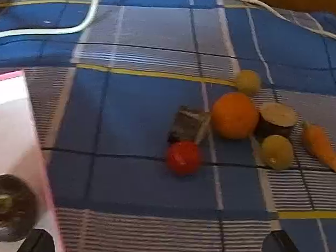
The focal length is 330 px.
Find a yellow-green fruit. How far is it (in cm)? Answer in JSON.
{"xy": [277, 150], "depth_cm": 25.2}
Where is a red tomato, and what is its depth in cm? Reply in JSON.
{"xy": [184, 157], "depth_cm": 23.8}
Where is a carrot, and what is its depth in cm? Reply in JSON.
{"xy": [323, 150], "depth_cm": 26.4}
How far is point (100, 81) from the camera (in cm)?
31.1
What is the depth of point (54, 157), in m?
0.247
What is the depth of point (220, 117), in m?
0.264
